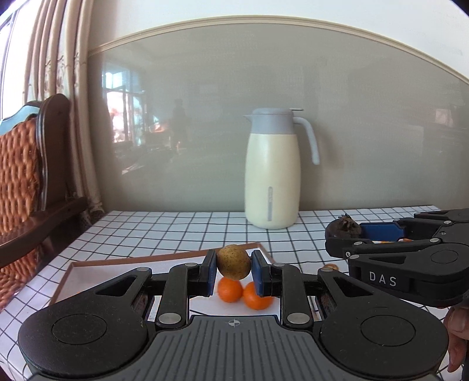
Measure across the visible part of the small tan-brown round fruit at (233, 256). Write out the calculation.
Physical size ≈ 2.3 cm
Opposite edges: (233, 244), (233, 279)
Size in pixels = 279 − 244 = 35 px
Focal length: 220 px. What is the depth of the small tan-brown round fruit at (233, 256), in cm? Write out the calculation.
Distance = focal length × physical size ÷ size in pixels = 220 × 2.3 ÷ 35 = 14.5 cm
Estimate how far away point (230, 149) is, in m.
0.587
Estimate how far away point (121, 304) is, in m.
0.063
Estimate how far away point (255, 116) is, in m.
0.450
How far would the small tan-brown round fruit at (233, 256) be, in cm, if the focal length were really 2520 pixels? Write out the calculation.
Distance = focal length × physical size ÷ size in pixels = 2520 × 2.3 ÷ 35 = 165.6 cm
